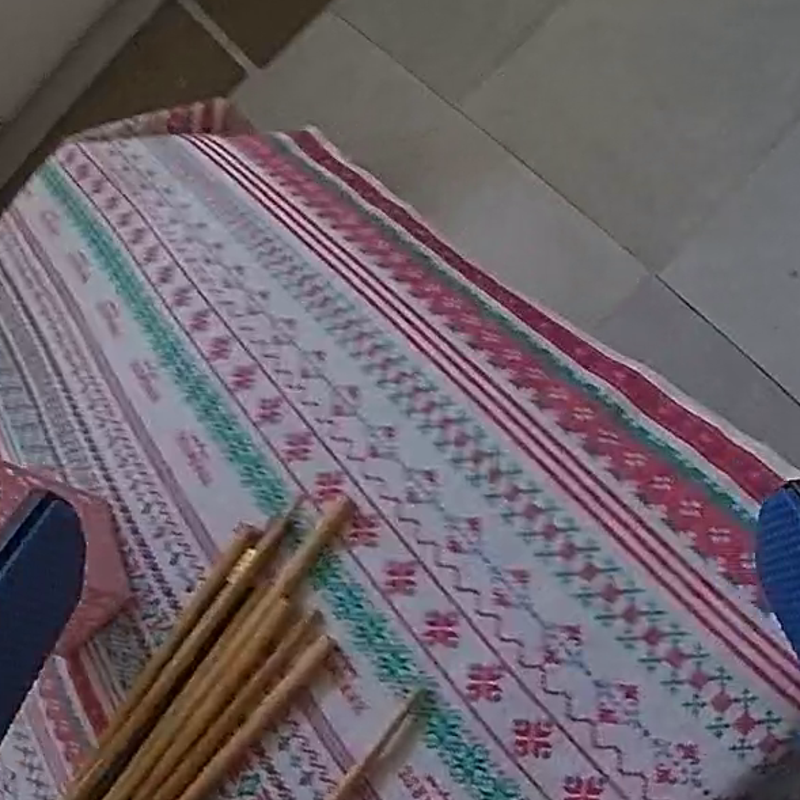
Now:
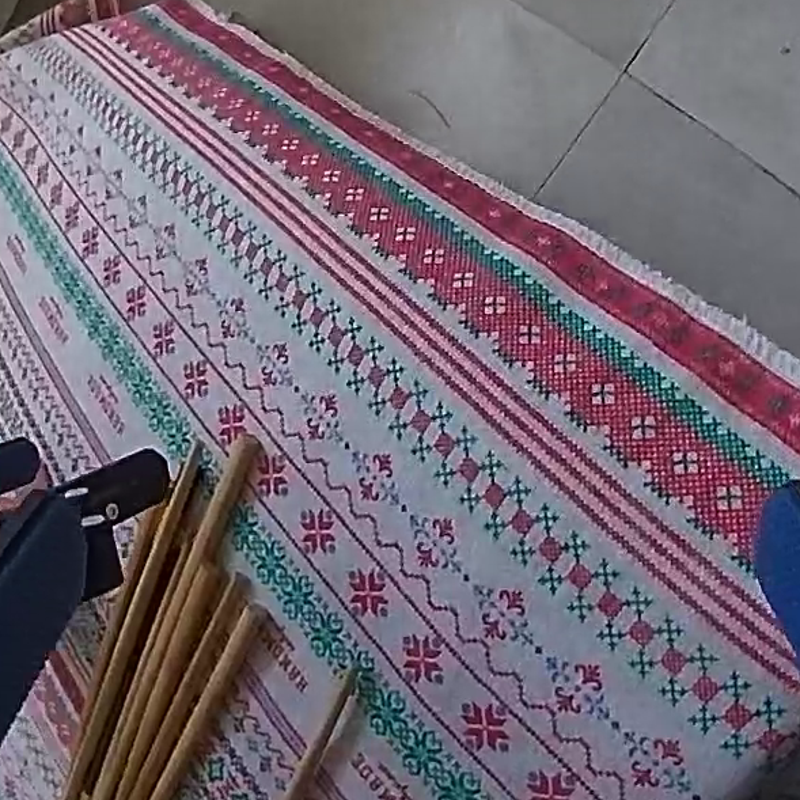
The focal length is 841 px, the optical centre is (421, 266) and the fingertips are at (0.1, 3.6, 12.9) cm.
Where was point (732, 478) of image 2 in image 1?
[753, 548]
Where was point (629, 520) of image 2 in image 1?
[676, 573]
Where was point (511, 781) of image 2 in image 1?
[548, 784]
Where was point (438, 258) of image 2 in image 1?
[538, 375]
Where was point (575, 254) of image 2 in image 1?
[643, 387]
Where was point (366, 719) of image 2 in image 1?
[420, 735]
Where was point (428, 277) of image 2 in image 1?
[530, 387]
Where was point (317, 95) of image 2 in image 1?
[433, 239]
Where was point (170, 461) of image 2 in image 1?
[259, 513]
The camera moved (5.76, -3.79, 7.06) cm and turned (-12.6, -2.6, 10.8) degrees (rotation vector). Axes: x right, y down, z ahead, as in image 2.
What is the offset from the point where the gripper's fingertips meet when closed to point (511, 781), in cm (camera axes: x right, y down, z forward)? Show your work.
Same point in image 1: (548, 784)
Lens distortion: noticeable, but triangulation still works here
With the camera's turn undone = (548, 784) rotated by (12.6, 2.6, -10.8) degrees = (643, 528)
Shift in y = 528 - 781 = -253 px
Pixels from centre = 528 - 266 = 262 px
Depth = (focal length * move down - pixels from centre * move ahead) / shift = (841 * (-3.79) - 262 * 7.06) / (-253) = (-3187.39 - 1849.72) / (-253) = -5037.11 / (-253) = 19.9 cm
Right of the camera: about 2.5 cm
Down from the camera: about 14.2 cm
From the fingertips = (right, down, depth) - fingertips = (2.5, 14.2, 19.9) - (0.1, 3.6, 12.9) = (2.4, 10.6, 7.0) cm
Would closing now pinch that exact spot? no
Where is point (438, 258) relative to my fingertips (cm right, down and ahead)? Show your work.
Same point in image 1: (538, 375)
Lens distortion: small
With the camera's turn undone = (538, 375) rotated by (12.6, 2.6, -10.8) degrees = (578, 163)
Shift in x = 578 - 438 = 140 px
Pixels from centre = 578 - 421 = 157 px
Depth = (focal length * move right - pixels from centre * move ahead) / shift = (841 * 5.76 - 157 * 7.06) / 140 = (4844.16 - 1108.42) / 140 = 3735.74 / 140 = 26.7 cm
Right of the camera = (x - centre x) * depth / focal length = (438 - 421) * 26.7 / 841 = 0.5 cm
Down from the camera = (y - centre y) * depth / focal length = (258 - 266) * 26.7 / 841 = -0.3 cm
From the fingertips = (right, down, depth) - fingertips = (0.5, -0.3, 26.7) - (0.1, 3.6, 12.9) = (0.4, -3.9, 13.8) cm
Would closing now pinch that exact spot? no
